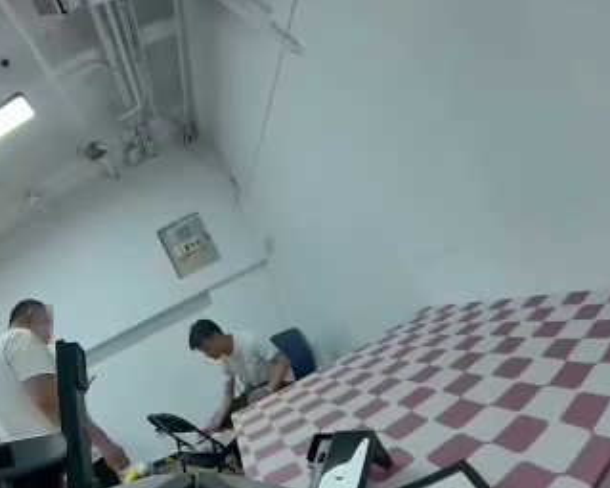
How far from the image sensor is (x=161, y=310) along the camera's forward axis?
8.117 feet

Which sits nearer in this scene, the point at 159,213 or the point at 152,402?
the point at 152,402

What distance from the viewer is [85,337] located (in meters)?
2.14

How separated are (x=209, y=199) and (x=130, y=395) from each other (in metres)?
2.17

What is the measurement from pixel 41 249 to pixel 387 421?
3.33m

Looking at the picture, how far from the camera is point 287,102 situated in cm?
164.3

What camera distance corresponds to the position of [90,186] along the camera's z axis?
101.84 inches

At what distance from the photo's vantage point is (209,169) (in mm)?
3022

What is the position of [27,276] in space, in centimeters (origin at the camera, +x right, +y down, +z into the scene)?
(-278.3, 14.7, 208.9)

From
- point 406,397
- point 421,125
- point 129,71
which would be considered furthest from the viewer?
point 129,71

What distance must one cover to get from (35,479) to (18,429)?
36.69 inches

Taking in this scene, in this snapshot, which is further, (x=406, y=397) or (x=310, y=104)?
(x=310, y=104)

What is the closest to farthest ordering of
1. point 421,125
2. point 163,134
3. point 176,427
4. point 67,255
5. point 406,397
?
point 406,397
point 421,125
point 176,427
point 67,255
point 163,134

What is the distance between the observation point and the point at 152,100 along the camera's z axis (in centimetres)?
230.1

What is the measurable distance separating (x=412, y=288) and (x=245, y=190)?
1.90 meters

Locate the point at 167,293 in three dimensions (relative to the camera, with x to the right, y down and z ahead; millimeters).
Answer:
(-1299, 438, 2539)

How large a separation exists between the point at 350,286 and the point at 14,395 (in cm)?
188.0

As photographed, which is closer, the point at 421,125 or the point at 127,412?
the point at 421,125

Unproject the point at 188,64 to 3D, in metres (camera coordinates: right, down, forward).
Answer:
(-0.805, -1.496, 2.164)

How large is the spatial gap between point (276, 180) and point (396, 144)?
3.898 feet

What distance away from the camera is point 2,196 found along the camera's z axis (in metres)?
1.90

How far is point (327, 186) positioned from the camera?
5.622ft

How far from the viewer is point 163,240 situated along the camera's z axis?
2672mm
